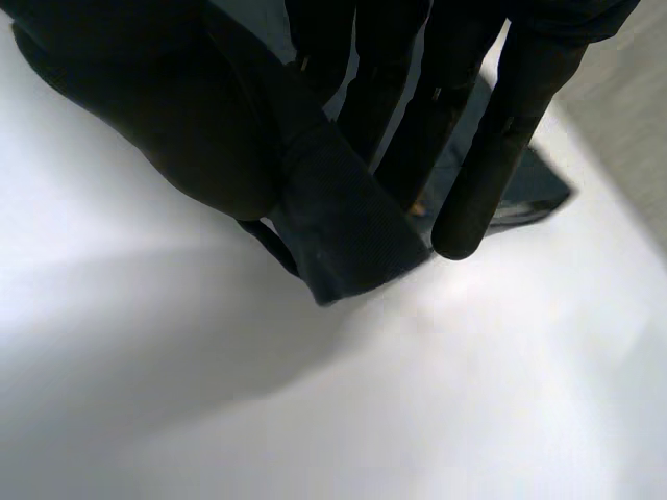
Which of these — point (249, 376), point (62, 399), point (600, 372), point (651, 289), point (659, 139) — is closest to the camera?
point (62, 399)

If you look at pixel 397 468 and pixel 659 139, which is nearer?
pixel 397 468

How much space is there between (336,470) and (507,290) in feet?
0.609

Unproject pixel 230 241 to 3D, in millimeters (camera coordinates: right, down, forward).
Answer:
(-48, -3, 200)

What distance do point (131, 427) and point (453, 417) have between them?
15.6 centimetres

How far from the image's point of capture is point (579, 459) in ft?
0.821

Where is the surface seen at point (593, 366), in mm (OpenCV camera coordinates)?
(199, 90, 307)

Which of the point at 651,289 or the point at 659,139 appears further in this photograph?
the point at 659,139

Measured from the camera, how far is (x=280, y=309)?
19.6cm

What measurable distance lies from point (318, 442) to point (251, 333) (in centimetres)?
5.4

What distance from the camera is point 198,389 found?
0.159 meters

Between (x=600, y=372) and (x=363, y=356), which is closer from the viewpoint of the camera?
(x=363, y=356)

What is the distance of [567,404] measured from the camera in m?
0.269

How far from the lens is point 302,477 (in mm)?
164

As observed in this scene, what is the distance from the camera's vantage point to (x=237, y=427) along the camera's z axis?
0.160m

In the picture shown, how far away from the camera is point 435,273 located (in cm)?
26.2

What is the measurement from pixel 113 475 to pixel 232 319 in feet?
0.231

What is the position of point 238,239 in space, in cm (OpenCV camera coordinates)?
(-4.5, -0.4, 20.3)

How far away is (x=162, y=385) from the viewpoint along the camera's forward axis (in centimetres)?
15.3

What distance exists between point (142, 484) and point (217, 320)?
65 mm

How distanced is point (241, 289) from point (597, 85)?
0.641m

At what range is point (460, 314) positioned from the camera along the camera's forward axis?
257mm

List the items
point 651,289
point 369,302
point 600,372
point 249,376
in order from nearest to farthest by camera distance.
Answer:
1. point 249,376
2. point 369,302
3. point 600,372
4. point 651,289
